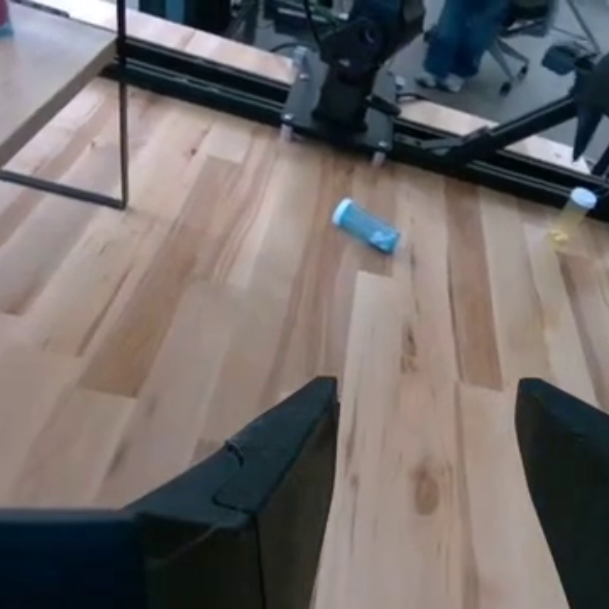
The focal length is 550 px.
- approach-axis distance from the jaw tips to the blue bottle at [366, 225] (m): 0.417
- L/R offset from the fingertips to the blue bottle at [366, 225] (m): 0.032 left
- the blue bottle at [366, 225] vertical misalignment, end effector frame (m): 0.048 down
